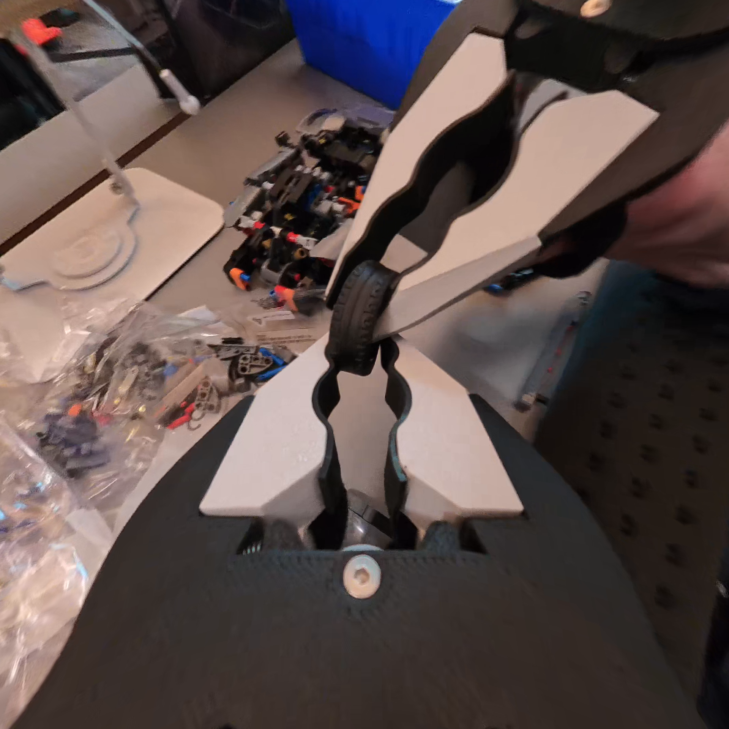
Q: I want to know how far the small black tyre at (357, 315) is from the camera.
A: From where the picture was taken, the small black tyre at (357, 315) is about 10.6 cm away.
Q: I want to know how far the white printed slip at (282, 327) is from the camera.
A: From where the picture was taken, the white printed slip at (282, 327) is about 24.9 cm away.
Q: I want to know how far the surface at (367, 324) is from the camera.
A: From where the picture was taken, the surface at (367, 324) is about 10.6 cm away.
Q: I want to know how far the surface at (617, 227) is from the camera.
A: From where the picture was taken, the surface at (617, 227) is about 10.4 cm away.
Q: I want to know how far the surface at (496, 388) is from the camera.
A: From where the picture was taken, the surface at (496, 388) is about 21.8 cm away.
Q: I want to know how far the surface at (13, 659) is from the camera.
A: From where the picture was taken, the surface at (13, 659) is about 16.9 cm away.
